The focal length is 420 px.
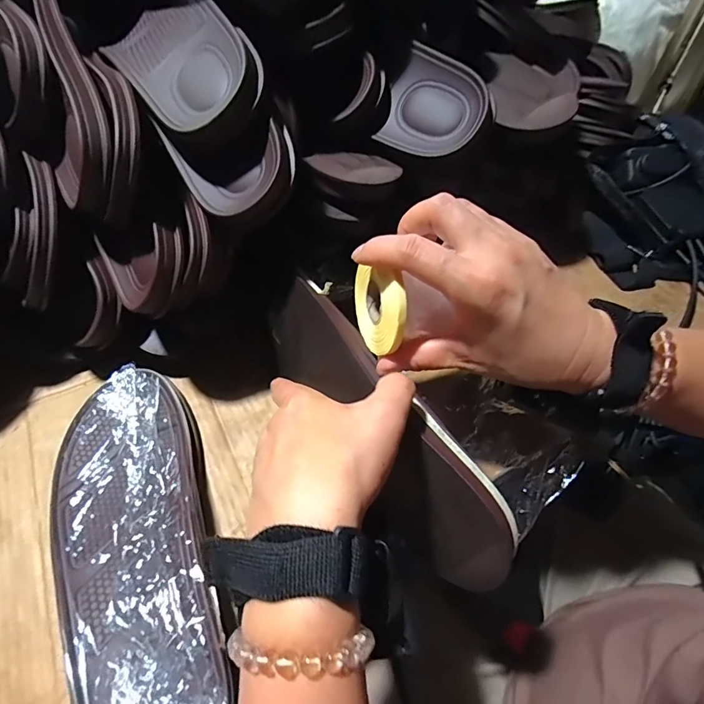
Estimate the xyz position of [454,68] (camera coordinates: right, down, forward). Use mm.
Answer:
(79, -220, 325)

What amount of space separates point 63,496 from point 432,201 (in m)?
0.323

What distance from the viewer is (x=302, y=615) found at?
0.156 m

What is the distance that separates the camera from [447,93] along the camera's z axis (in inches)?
13.12

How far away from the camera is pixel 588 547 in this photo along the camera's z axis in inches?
16.56

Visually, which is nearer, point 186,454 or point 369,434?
point 369,434

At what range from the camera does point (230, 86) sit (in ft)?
0.887

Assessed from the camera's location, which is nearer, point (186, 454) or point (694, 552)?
point (186, 454)

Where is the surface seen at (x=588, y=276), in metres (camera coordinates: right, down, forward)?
(0.269, -0.086, 0.475)

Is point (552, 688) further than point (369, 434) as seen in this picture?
Yes

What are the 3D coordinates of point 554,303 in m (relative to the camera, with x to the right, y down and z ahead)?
(0.110, -0.027, 0.226)

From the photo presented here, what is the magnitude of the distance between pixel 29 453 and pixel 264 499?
263 millimetres

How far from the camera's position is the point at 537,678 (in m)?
0.344

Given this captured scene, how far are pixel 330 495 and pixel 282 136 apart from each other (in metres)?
0.230

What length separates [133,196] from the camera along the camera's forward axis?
27.0 cm

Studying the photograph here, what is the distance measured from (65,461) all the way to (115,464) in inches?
1.47

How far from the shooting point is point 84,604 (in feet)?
0.822

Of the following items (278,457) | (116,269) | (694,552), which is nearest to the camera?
(278,457)

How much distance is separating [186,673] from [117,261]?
28.0 centimetres

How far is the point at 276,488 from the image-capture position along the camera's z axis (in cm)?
19.1

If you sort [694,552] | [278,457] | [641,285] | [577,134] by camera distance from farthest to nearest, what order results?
[577,134] → [641,285] → [694,552] → [278,457]

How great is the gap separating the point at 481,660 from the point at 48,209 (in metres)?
0.528

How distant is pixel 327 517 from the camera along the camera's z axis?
6.90 inches
